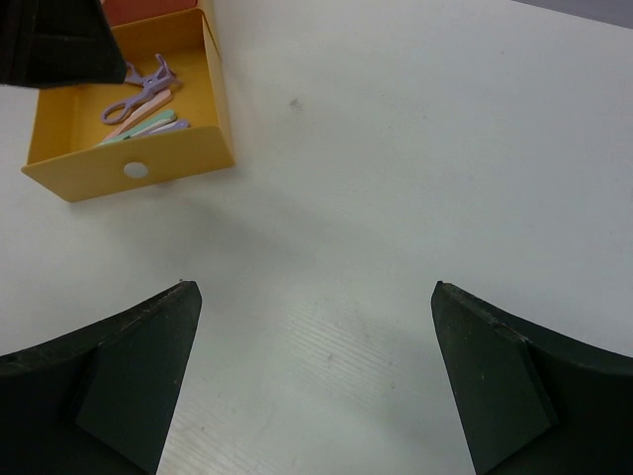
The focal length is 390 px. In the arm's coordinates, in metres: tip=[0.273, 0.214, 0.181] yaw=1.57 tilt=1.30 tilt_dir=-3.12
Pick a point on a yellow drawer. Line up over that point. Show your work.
Yellow drawer: pixel (77, 170)
Going straight down, the gripper lands at: (335, 359)
Error right in the image ≈ -0.233 m
Error up in the image ≈ 0.163 m
Image right, in the arm's axes = (cos(yaw), sin(yaw)) = (cos(1.57), sin(1.57)) = (0.001, 1.000)
Image up, in the arm's axes = (-sin(yaw), cos(yaw)) = (-1.000, 0.001)
Move = error right · image right + error up · image up = -0.233 · (0.001, 1.000) + 0.163 · (-1.000, 0.001) = (-0.163, -0.233) m
Goal = tip + move = (0.273, 0.214) + (-0.163, -0.233) = (0.110, -0.019) m
Length of the move = √((-0.163)² + (-0.233)²) = 0.284 m
Lined up to begin with (within 0.02 m)? 0.284 ≥ 0.02, so no
